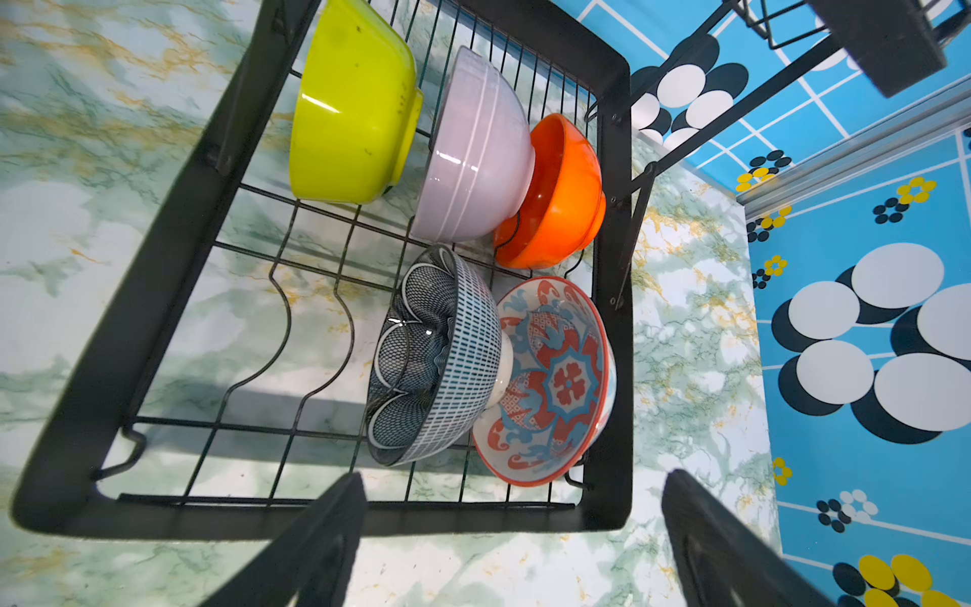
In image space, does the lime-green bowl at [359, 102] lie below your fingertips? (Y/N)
N.
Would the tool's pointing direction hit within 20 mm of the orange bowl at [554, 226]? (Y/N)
N
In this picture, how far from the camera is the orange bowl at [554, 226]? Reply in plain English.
It's roughly 223 mm from the lens.
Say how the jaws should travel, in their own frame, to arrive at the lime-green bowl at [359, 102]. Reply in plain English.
Head 74 mm to the left, 94 mm up and 129 mm forward.
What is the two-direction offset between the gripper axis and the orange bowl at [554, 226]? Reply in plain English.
Aligning the claw with the orange bowl at [554, 226] in the end effector's frame takes 31 mm to the right and 27 mm up.
